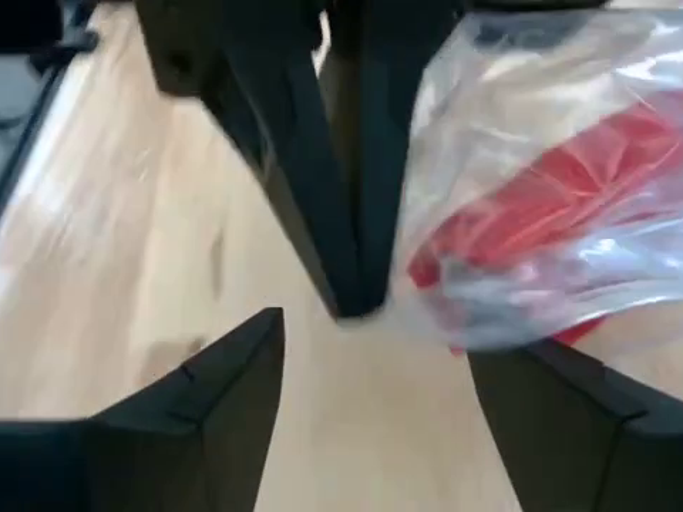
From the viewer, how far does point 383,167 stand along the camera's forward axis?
0.09 m

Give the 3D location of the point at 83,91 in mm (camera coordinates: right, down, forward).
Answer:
(-198, -126, 350)

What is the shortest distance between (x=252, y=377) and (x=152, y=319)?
0.17 meters

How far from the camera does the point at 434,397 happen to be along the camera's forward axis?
18.8 centimetres

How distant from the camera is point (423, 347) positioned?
0.659 feet

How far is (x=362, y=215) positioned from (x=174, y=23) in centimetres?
5.9

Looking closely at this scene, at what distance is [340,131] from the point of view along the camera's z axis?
9.1 cm

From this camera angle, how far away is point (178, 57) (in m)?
0.11

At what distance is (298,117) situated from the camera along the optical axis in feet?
0.27

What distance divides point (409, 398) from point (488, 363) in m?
0.10

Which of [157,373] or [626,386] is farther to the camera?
[157,373]

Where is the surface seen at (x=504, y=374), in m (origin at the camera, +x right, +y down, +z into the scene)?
(0.031, 0.023, 0.089)

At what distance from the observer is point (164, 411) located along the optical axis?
0.196 ft

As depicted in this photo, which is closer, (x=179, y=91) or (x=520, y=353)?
(x=520, y=353)

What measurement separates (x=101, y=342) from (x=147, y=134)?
0.504 feet

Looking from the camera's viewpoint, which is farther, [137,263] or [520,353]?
[137,263]

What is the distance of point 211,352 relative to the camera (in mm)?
79
